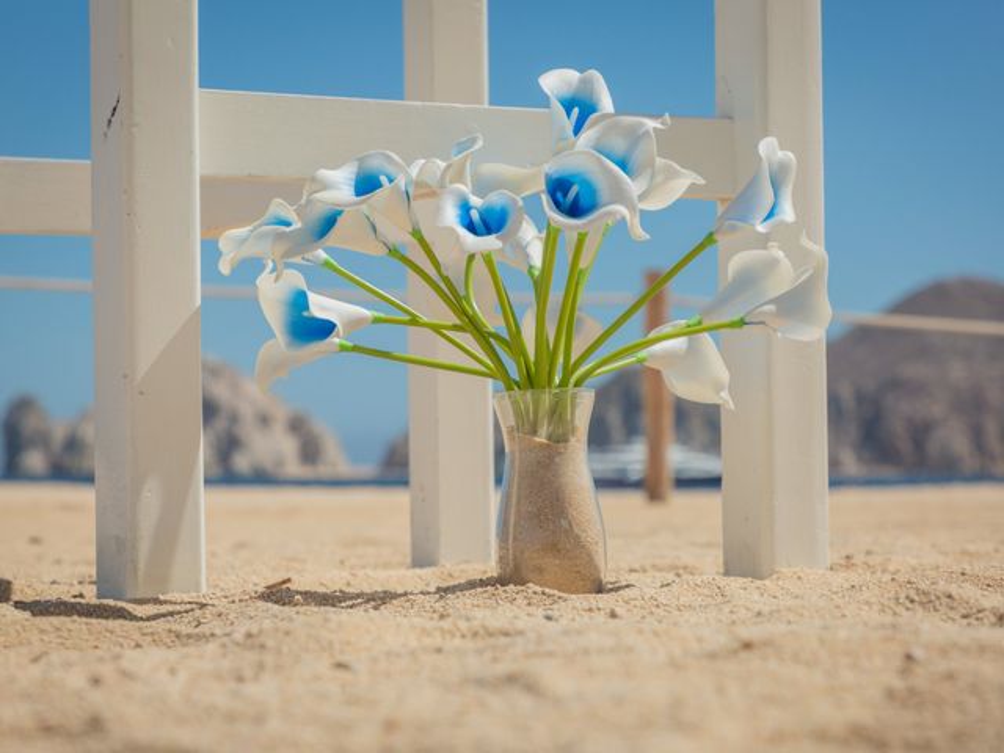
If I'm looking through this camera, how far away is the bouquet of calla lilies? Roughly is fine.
about 1.3 m
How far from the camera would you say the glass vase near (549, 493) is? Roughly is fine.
about 1.4 m
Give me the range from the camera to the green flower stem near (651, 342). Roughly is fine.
about 1.4 m
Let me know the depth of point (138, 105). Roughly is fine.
about 1.4 m
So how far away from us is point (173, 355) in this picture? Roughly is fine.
about 1.4 m
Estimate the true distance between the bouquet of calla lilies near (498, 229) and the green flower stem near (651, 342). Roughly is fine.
about 0.2 m
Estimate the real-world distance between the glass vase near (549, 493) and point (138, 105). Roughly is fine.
about 0.5 m
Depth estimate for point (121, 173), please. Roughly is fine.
about 1.4 m
